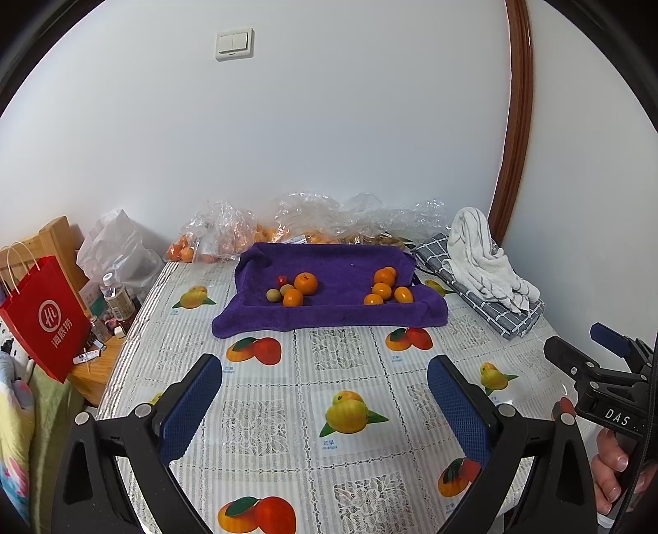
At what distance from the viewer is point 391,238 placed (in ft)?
2.02

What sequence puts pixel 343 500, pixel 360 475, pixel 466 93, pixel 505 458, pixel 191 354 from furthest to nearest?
pixel 466 93, pixel 191 354, pixel 360 475, pixel 343 500, pixel 505 458

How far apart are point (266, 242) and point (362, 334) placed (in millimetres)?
295

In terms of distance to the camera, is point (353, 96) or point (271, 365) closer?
point (271, 365)

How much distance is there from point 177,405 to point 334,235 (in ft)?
1.80

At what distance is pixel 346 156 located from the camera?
56.4 centimetres

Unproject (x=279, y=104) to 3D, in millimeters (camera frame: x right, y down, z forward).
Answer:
(-105, -419, 468)

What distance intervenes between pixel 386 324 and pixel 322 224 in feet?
0.97

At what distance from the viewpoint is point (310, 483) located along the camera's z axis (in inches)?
8.23

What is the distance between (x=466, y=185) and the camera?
63.4 centimetres

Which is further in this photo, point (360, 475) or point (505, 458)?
point (360, 475)

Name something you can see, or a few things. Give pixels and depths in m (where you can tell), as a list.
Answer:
- red paper bag (45,321)
- purple terry towel (329,311): 0.394 m
- table (263,435): 0.251 m

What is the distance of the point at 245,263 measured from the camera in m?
0.47

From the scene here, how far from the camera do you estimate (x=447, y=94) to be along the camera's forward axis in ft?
1.54

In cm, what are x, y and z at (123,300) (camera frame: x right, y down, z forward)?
(-46.7, 3.5, 44.7)

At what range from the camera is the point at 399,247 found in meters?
0.62

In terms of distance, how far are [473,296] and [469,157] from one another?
431 millimetres

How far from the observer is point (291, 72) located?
422mm
